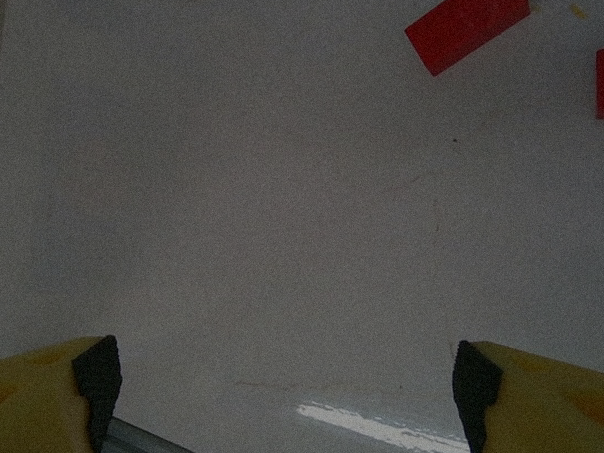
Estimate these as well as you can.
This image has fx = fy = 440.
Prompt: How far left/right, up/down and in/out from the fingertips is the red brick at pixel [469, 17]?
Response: 10.8 centimeters to the right; 5.5 centimeters up; 21.1 centimeters forward

